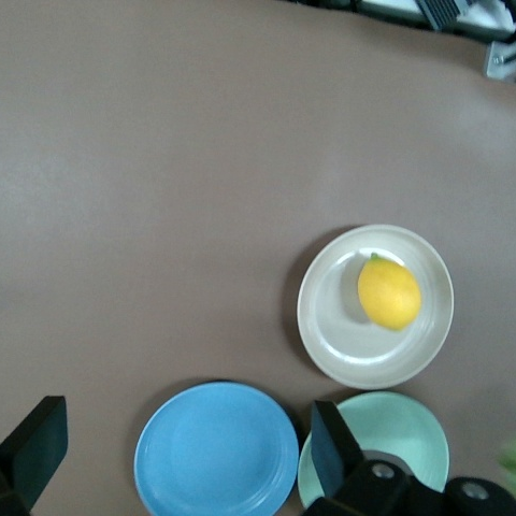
If a tool sits on the right side of the lemon in the camera's view and pushes it sideways, will the lemon move away from the gripper?
no
Measured horizontally, which side edge of the photo is a shorter distance from the lemon: left or right?
right
